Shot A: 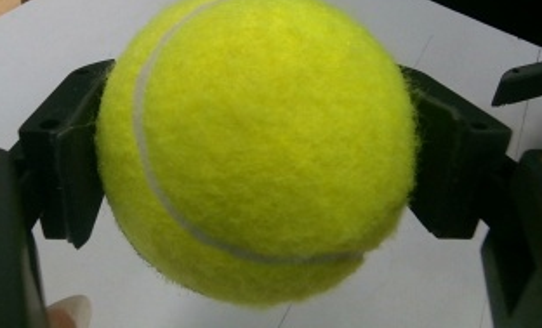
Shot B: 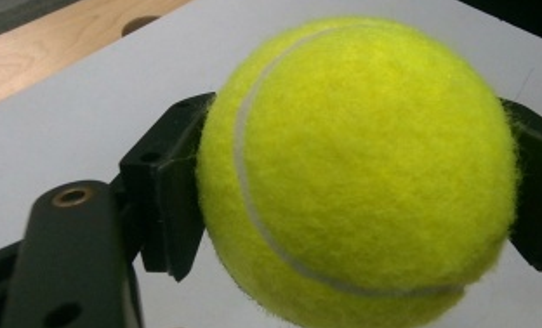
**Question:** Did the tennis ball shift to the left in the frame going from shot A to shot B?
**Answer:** no

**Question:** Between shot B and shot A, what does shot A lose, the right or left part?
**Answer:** left

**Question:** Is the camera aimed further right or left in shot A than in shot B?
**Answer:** right

